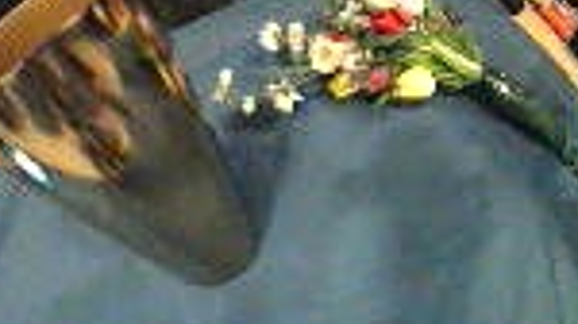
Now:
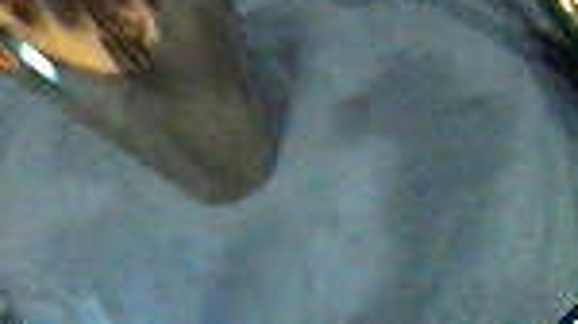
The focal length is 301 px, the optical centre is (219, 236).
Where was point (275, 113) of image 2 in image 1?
[261, 203]
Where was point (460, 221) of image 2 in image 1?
[429, 301]
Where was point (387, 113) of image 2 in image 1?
[362, 203]
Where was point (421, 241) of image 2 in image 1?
[392, 320]
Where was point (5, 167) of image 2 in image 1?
[14, 229]
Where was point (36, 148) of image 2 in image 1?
[45, 215]
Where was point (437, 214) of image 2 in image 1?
[407, 295]
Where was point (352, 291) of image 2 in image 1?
out of view
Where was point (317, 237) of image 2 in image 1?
[295, 317]
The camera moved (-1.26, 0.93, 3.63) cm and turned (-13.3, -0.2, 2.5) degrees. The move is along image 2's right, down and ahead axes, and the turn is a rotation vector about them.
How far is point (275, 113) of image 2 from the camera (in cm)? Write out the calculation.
Same point in image 1: (261, 203)
Lens distortion: too large to triangulate
Estimated depth ≈ 33.0 cm
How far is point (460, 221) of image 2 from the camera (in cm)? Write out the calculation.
Same point in image 1: (429, 301)
Lens distortion: too large to triangulate
Estimated depth ≈ 25.2 cm
